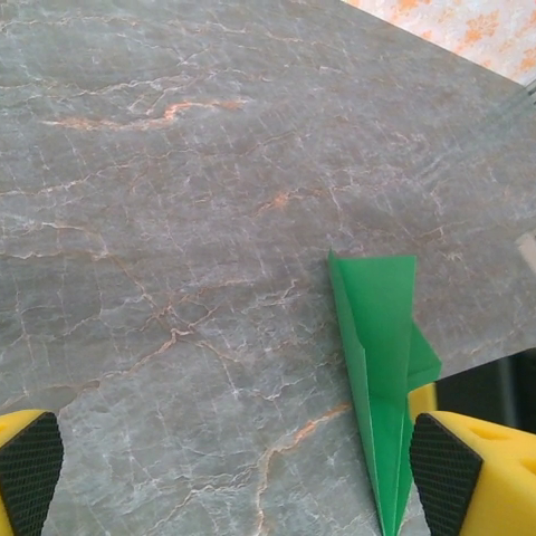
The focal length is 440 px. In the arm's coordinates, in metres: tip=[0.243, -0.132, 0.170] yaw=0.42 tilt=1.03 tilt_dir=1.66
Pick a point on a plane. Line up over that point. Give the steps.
Plane: pixel (381, 357)
Going straight down, the gripper lands at: (88, 472)
Error right in the image ≈ 0.190 m
Error up in the image ≈ 0.079 m
Image right, in the arm's axes = (cos(yaw), sin(yaw)) = (cos(0.42), sin(0.42)) = (0.913, 0.408)
Image up, in the arm's axes = (-sin(yaw), cos(yaw)) = (-0.408, 0.913)
Move = error right × image right + error up × image up = 0.190 × (0.913, 0.408) + 0.079 × (-0.408, 0.913) = (0.141, 0.150) m
Goal = tip + move = (0.243, -0.132) + (0.141, 0.150) = (0.384, 0.018) m
Length of the move = √(0.141² + 0.150²) = 0.206 m
Lined up before moving (within 0.02 m)? 0.206 ≥ 0.02, so no
